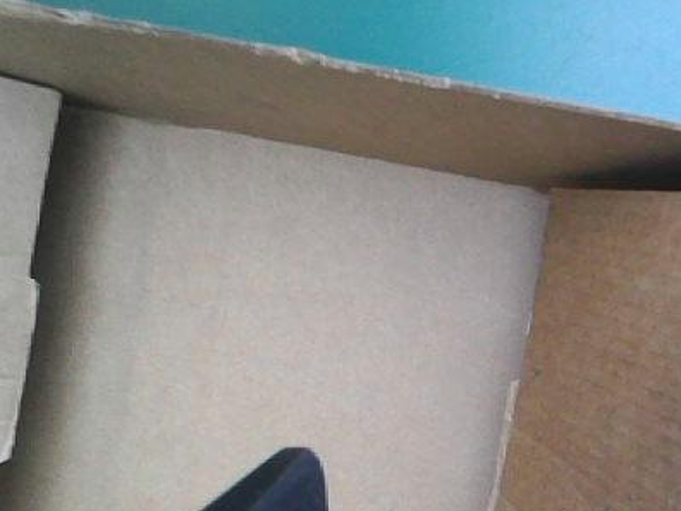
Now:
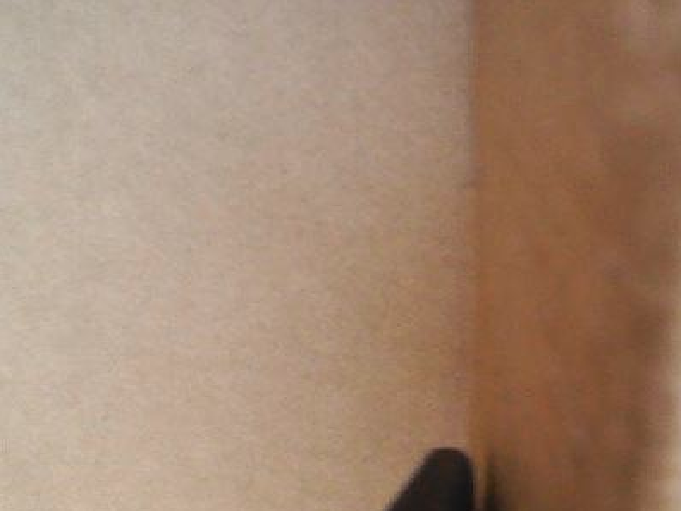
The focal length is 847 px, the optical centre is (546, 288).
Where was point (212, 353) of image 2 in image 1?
[473, 464]
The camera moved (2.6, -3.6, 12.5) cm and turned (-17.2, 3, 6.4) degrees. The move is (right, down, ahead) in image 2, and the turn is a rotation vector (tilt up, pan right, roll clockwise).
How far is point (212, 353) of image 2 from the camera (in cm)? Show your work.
Same point in image 1: (473, 464)
Lens distortion: small
Without the rotation = (473, 464) rotated by (17.2, -3, -6.4) degrees = (435, 217)
Disparity in x = 435 − 212 = 223 px
Pixels from centre = 435 − 546 = -111 px
Depth = (focal length × move right − pixels from centre × move ahead) ÷ disparity = (847 × 2.6 − (-111) × 12.5) ÷ 223 = (2202.2 − (-1387.5)) ÷ 223 = 3589.7 ÷ 223 = 16.1 cm
